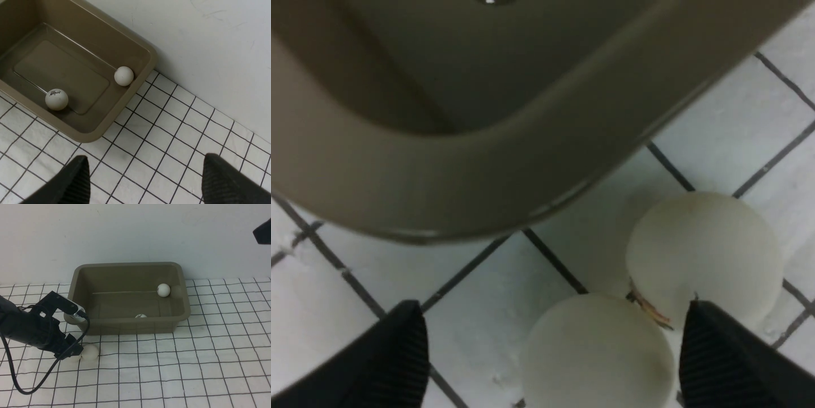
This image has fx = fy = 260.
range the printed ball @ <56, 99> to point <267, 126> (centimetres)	41.4
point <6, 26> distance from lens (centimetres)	50.5
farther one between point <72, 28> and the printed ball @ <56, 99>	point <72, 28>
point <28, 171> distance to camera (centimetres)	43.5
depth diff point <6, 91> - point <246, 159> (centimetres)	-12.1
